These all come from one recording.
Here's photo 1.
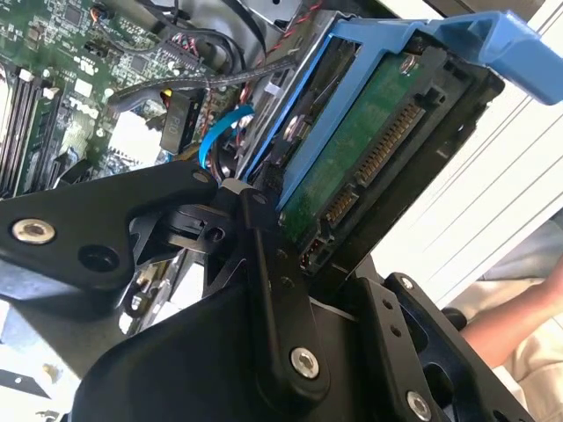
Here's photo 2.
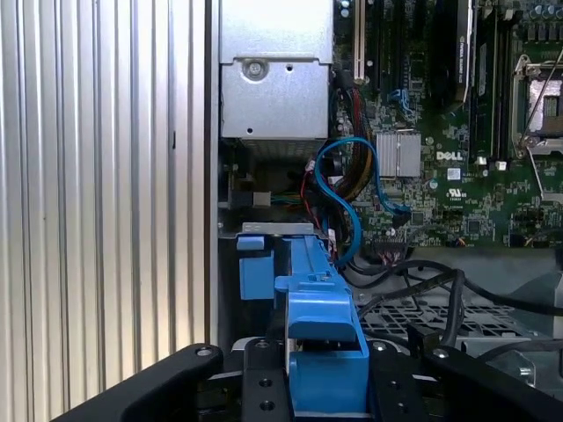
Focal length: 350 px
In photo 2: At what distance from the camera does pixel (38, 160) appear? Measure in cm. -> 36.5 cm
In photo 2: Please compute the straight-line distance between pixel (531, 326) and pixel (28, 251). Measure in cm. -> 49.8 cm
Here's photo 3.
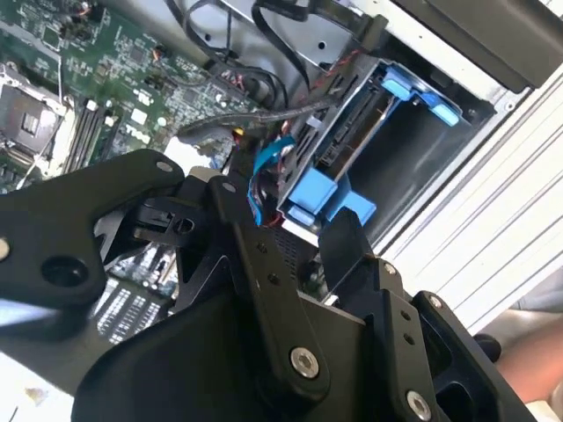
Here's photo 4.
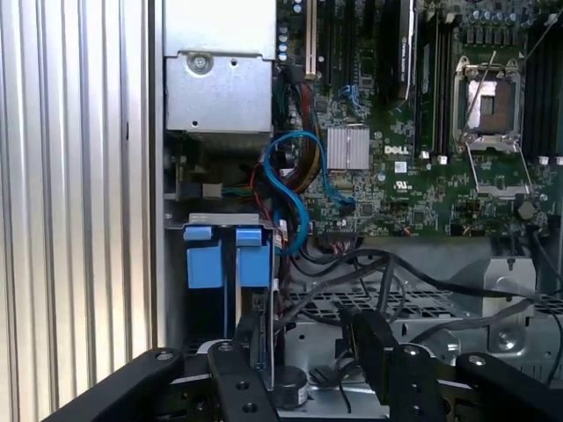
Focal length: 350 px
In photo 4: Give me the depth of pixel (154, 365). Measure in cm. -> 9.8 cm
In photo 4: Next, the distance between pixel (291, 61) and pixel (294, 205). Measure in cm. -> 16.8 cm
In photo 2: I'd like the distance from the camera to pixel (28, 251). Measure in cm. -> 37.5 cm
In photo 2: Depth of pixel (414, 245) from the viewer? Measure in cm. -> 35.0 cm
